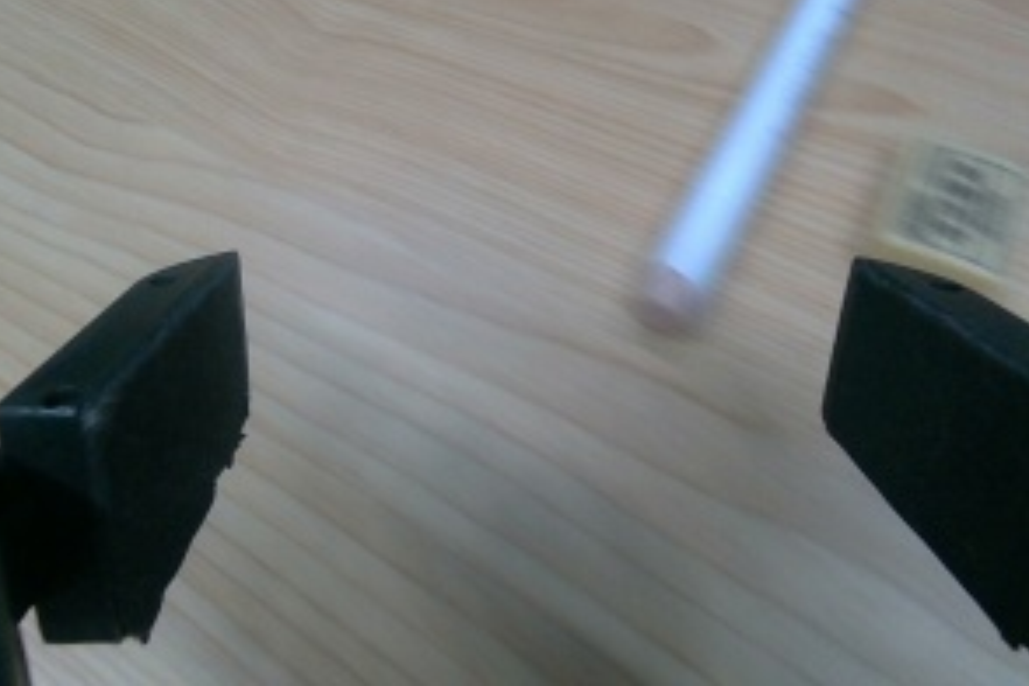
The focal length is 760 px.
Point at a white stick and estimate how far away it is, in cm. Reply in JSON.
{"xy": [701, 239], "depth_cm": 14.7}
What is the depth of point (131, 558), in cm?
6.9
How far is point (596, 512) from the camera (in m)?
0.130
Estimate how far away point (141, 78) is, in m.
0.196
